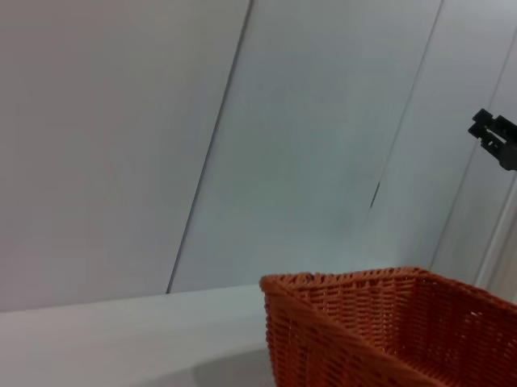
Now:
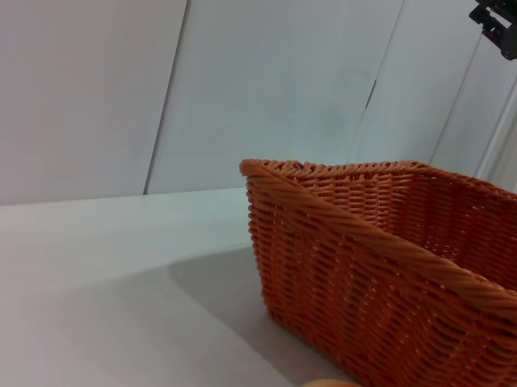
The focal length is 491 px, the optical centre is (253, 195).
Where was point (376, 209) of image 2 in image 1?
[382, 313]
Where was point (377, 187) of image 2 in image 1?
[382, 292]
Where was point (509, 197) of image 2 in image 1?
[504, 306]
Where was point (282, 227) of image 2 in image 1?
[296, 341]
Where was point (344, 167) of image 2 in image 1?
[351, 275]
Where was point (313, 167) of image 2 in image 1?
[322, 277]
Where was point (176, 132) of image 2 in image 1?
[199, 236]
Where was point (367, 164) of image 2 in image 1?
[372, 271]
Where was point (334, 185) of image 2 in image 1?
[342, 292]
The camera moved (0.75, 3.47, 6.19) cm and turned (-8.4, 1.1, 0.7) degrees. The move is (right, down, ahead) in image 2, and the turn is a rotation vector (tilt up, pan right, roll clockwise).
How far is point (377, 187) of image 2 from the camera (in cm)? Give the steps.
Same point in image 1: (382, 292)
Lens distortion: small
Without the rotation = (382, 292) rotated by (8.4, -1.1, -0.7) degrees = (371, 217)
Disparity in y = 217 - 187 = 30 px
Pixels from centre = 217 - 195 = 22 px
Depth = (focal length · move down - pixels from centre · move ahead) / disparity = (491 · 3.47 - 22 · 6.19) / 30 = (1703.77 - 136.18) / 30 = 1567.59 / 30 = 52.3 cm
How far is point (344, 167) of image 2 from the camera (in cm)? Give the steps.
Same point in image 1: (351, 275)
Lens distortion: small
Without the rotation = (351, 275) rotated by (8.4, -1.1, -0.7) degrees = (341, 201)
Disparity in y = 201 - 167 = 34 px
Pixels from centre = 201 - 195 = 6 px
Depth = (focal length · move down - pixels from centre · move ahead) / disparity = (491 · 3.47 - 6 · 6.19) / 34 = (1703.77 - 37.14) / 34 = 1666.63 / 34 = 49.0 cm
